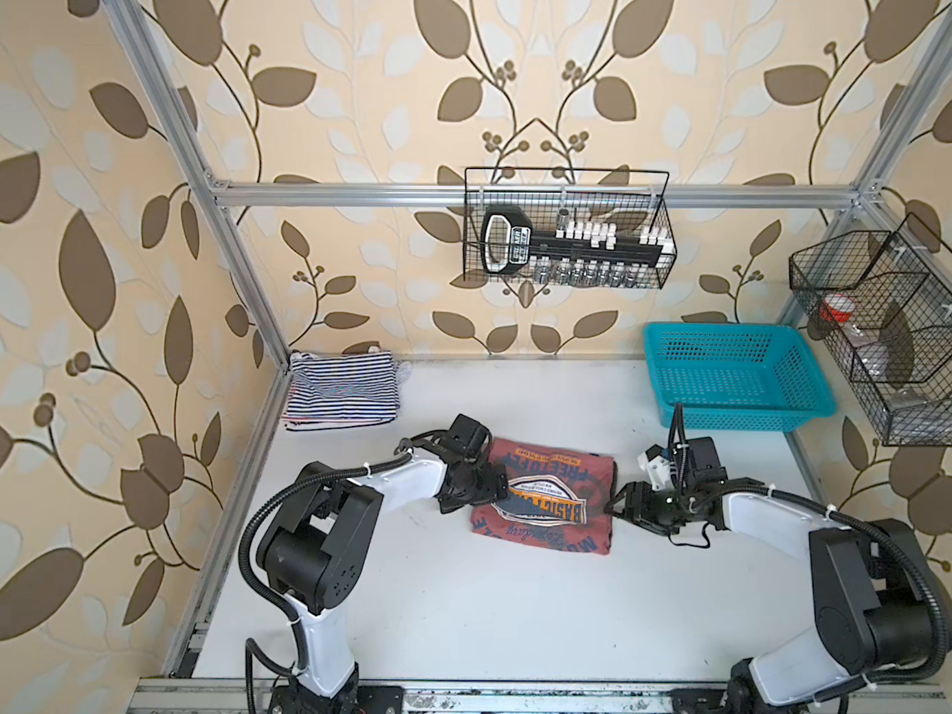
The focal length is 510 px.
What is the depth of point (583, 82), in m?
0.803
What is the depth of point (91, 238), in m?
0.696
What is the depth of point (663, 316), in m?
1.161
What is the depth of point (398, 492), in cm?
60.4
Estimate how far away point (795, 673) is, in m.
0.581
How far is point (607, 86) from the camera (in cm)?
80.9
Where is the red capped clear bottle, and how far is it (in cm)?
(866, 350), 71.6 cm
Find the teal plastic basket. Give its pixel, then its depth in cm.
(738, 378), 119.3 cm
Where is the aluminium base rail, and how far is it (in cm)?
(155, 712), 77.0 cm
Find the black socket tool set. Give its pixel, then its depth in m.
(569, 253), 0.863 m
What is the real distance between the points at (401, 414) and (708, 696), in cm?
77.3
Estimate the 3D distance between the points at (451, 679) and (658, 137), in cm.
96.4
